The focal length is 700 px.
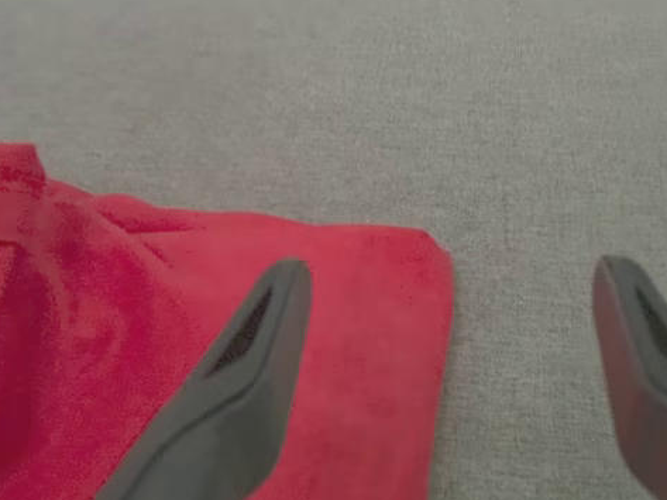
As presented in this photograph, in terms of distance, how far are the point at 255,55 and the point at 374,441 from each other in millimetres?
210

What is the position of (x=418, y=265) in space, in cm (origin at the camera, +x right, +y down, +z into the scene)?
(2.8, 0.5, 22.8)

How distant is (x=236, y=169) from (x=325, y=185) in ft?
0.12

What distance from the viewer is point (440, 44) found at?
32.7 centimetres

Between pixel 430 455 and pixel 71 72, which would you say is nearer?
pixel 430 455

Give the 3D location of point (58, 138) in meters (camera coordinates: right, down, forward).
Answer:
(-0.116, -0.048, 0.310)

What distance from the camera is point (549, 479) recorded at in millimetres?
195

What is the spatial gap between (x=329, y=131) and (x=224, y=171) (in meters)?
0.04

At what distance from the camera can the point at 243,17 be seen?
1.204 feet

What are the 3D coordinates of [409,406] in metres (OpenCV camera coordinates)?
(0.022, 0.043, 0.199)

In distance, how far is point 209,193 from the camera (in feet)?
0.91

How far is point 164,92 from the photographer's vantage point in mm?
322

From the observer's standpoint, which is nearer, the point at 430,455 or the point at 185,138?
the point at 430,455

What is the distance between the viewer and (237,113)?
0.31 meters

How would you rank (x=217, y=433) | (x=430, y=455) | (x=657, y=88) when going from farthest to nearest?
(x=657, y=88) > (x=430, y=455) > (x=217, y=433)

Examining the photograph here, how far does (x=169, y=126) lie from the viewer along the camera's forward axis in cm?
30.6

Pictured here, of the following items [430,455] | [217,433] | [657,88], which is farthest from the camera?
[657,88]

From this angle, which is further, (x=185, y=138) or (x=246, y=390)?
(x=185, y=138)

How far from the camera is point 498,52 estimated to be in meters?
0.32

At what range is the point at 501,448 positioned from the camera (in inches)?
7.95

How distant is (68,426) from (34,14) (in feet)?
0.98

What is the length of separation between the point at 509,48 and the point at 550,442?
7.66 inches
